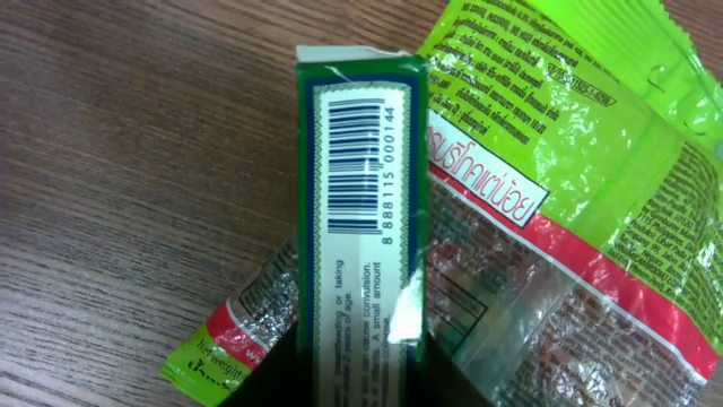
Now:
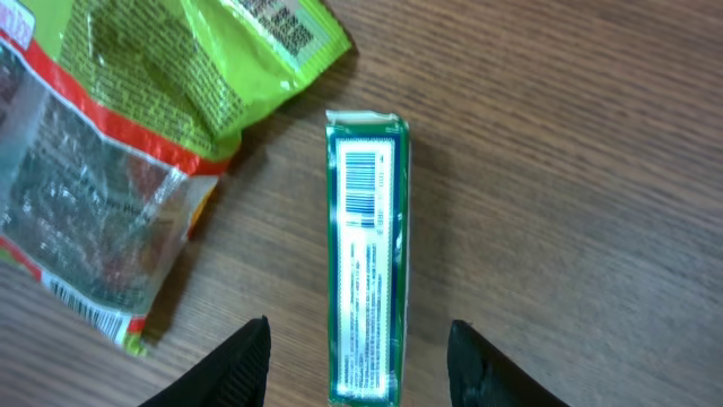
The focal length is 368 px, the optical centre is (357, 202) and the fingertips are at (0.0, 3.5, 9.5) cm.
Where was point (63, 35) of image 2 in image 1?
[629, 220]
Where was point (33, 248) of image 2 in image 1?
out of view
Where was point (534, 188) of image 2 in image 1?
out of view
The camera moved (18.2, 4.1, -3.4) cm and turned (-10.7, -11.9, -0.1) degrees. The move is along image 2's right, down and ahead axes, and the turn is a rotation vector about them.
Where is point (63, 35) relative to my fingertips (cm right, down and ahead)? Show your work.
Same point in image 1: (629, 220)
Lens distortion: small
Without the rotation = (629, 220) rotated by (10.7, 11.9, 0.1) degrees = (775, 148)
Shift in x = 775 − 63 = 712 px
Pixels from centre = 775 − 357 = 418 px
Depth = (focal length × move right − pixels from centre × move ahead) / shift = (368 × 18.2 − 418 × (-3.4)) / 712 = (6697.6 − (-1421.2)) / 712 = 8118.8 / 712 = 11.4 cm
Right of the camera = (x − centre x) × depth / focal length = (63 − 357) × 11.4 / 368 = -9.1 cm
Down from the camera = (y − centre y) × depth / focal length = (35 − 202) × 11.4 / 368 = -5.2 cm
Offset = (right, down, depth) − fingertips = (-9.1, -5.2, 11.4) − (0.0, 3.5, 9.5) = (-9.1, -8.7, 1.9) cm
Between the fingers? no
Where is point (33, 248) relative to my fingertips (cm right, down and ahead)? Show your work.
Same point in image 1: out of view, so can't triangulate
Depth ≈ 13.8 cm
Right of the camera ≈ -12.4 cm
Down from the camera ≈ 1.7 cm
Offset = (right, down, depth) − fingertips = (-12.4, 1.7, 13.8) − (0.0, 3.5, 9.5) = (-12.4, -1.8, 4.3) cm
Between the fingers? no
